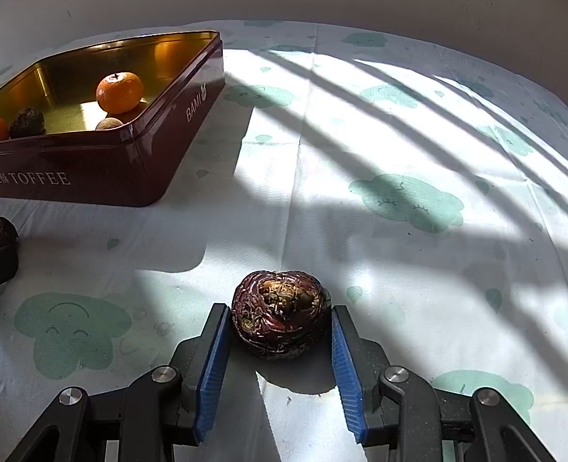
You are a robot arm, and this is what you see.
Q: distance between the reddish-brown wrinkled fruit near (280, 320) and the cloud-print tablecloth near (411, 204)? (in inches)
Answer: Just about 4.4 in.
Say the depth of the point at (120, 386). (in inches)
Answer: It's about 4.1 in away.
What's the distance between the point at (120, 386) and the point at (72, 226)? (in inches)
Answer: Close to 4.0 in.
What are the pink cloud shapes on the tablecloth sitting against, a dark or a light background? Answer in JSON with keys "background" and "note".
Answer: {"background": "light", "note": "The cloud shapes are pale green, not pink."}
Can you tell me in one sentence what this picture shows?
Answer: A black two-fingered gripper is positioned around a dark, wrinkled, reddish-brown round object on a white tablecloth with green cloud shapes, with a maroon box holding more round items at the upper left and stripes of shadow across the cloth.
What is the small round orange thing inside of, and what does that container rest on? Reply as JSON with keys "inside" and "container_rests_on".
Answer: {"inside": "a dark maroon box with a golden interior", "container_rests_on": "a white tablecloth with green cloud-like shapes"}
